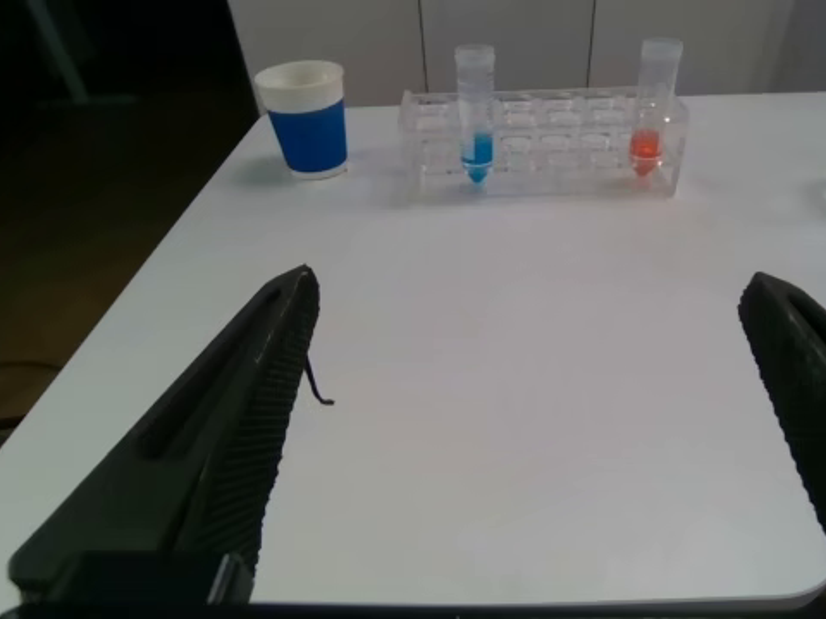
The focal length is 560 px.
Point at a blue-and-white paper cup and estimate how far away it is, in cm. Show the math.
Position in the image: (308, 105)
Endpoints: (298, 62), (304, 177)
Span in pixels = sqrt((304 - 298)**2 + (177 - 62)**2) = 115 px
Actual span ~ 10.6 cm
Depth = focal length * actual span / span in pixels = 560 * 10.6 / 115 = 51.6 cm
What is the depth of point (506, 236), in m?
0.45
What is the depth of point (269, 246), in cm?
44.4
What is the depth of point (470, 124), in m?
0.46
